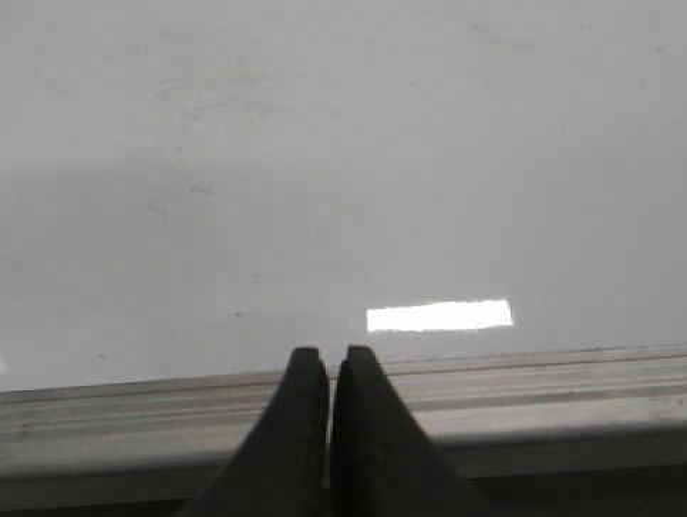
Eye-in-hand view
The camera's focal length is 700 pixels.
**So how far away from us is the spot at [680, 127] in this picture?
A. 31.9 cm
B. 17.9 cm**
B

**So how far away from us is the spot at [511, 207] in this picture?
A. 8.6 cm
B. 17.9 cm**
B

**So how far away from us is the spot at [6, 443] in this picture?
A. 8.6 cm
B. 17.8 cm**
B

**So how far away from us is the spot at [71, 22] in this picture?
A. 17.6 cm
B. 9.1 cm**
A

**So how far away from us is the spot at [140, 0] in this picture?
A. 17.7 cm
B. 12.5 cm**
A

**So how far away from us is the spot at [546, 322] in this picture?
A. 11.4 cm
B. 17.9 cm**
B

